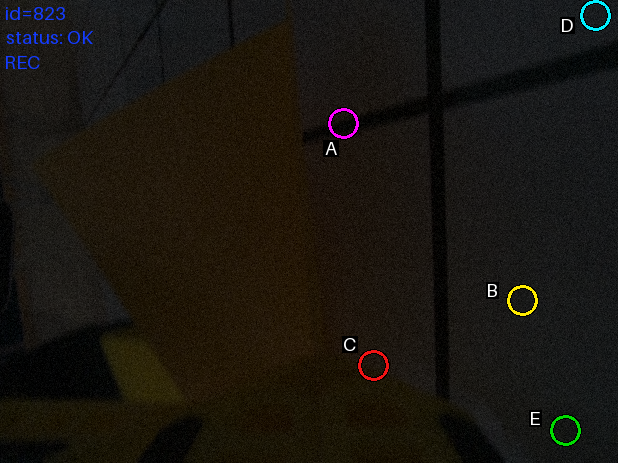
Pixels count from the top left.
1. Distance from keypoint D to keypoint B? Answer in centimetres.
5.1
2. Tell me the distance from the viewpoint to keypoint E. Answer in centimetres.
7.3
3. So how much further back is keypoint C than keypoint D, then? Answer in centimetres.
5.2
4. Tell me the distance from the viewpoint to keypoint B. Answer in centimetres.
7.6
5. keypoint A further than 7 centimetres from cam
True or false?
True.
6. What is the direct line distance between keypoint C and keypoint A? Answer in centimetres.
7.2
